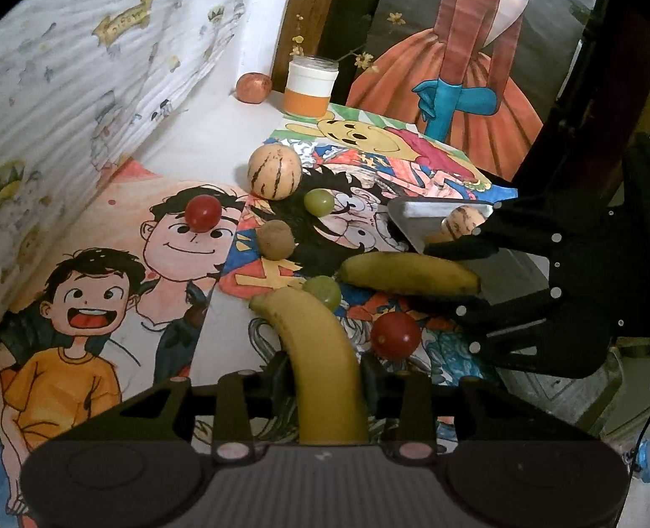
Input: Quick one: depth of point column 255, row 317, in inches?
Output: 7.1 in
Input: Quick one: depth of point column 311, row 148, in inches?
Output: 14.9 in
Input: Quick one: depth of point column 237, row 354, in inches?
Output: 6.3 in
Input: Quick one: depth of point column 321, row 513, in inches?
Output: 1.5 in
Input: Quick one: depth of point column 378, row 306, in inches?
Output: 8.7 in
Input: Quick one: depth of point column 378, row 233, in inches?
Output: 11.5 in
